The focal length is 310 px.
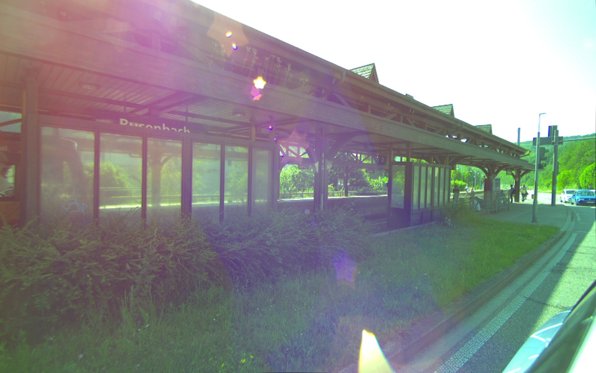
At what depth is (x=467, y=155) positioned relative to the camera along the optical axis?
50.8 feet

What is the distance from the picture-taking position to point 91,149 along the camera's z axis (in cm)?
406

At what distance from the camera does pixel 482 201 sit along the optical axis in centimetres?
1505

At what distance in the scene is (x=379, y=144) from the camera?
12.0 metres

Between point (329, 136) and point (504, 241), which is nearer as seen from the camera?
point (504, 241)

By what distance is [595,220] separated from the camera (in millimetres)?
14094

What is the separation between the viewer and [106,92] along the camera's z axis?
482 centimetres

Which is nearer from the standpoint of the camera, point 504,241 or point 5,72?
point 5,72

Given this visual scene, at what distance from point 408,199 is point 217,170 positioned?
7599 millimetres

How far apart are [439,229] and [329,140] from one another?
14.4 feet

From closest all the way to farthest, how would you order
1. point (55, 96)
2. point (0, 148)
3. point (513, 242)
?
point (55, 96), point (513, 242), point (0, 148)

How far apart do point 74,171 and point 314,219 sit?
367cm

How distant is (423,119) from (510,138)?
44.8ft

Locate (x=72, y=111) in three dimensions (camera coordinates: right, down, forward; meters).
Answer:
(-4.38, -1.36, 6.10)

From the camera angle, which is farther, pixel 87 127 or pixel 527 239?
pixel 527 239

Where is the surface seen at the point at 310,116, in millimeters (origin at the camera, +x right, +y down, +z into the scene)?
(324, -1258, 6098)

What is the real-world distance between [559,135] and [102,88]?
32265 mm

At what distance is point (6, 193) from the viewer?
33.4ft

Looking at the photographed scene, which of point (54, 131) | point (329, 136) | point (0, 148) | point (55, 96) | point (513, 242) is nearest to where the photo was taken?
point (54, 131)

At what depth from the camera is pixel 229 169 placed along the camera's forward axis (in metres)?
5.47

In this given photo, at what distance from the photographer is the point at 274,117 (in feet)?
20.9

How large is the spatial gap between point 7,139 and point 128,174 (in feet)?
30.3

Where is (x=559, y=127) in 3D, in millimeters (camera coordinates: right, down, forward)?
(21894, -4375, 25379)
